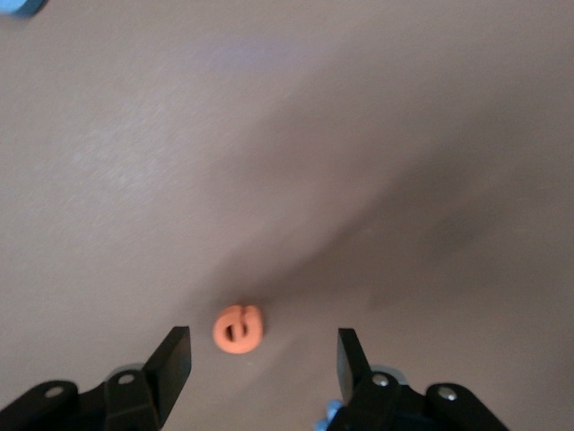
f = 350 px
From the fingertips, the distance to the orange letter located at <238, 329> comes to 2.5 cm.
